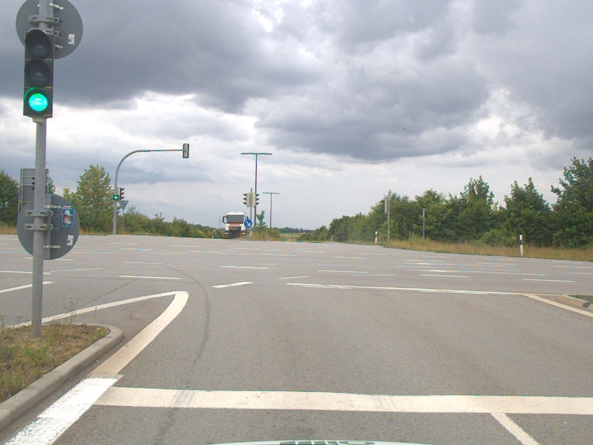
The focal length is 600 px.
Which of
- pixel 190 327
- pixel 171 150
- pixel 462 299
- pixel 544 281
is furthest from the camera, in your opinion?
pixel 171 150

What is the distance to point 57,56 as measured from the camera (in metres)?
7.15

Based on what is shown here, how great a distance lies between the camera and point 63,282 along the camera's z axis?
42.1ft

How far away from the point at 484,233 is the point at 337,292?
34.8 m

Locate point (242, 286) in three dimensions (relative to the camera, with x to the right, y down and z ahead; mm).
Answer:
(-1189, 1340, 13225)

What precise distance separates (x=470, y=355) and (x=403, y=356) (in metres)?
0.79

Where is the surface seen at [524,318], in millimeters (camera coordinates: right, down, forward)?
(3747, 1511, 9865)

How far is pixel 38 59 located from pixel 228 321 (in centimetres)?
429

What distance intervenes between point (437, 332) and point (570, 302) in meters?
5.11

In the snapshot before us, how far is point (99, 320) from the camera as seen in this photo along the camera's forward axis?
27.8 ft

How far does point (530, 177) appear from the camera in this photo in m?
44.5

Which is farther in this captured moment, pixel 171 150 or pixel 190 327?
pixel 171 150

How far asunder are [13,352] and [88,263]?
11.9 metres

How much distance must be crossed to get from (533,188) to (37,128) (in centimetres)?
4400

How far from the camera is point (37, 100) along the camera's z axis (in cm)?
664

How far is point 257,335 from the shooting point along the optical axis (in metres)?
7.98

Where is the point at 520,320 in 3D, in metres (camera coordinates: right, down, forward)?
(3.63, 1.51, 9.69)

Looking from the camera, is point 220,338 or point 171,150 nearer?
point 220,338

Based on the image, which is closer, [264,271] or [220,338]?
[220,338]

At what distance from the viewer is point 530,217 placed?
43.6 meters

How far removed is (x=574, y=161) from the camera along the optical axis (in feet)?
143

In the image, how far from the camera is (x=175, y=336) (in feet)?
25.3

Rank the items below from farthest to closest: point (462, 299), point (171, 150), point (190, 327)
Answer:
point (171, 150) → point (462, 299) → point (190, 327)
